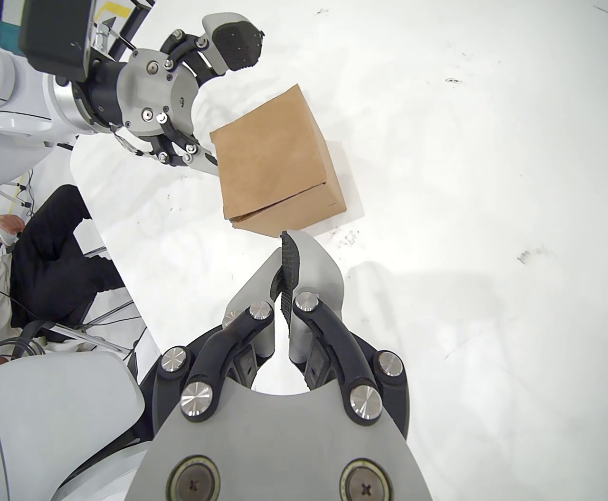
camera proximity the point at (487, 342) vs the point at (266, 36): point at (487, 342)
d(the point at (397, 187), the point at (266, 36)) (m): 0.263
depth excess of the point at (117, 395) over the point at (419, 61) (m): 0.162
the point at (99, 286)/the point at (182, 35) farther from lens: point at (99, 286)
the point at (397, 187) distance from viewpoint (m): 0.199
3D distance between the point at (487, 342) and the point at (99, 286) (m): 1.051
real distance the point at (117, 395) to the point at (419, 61) (m): 0.592
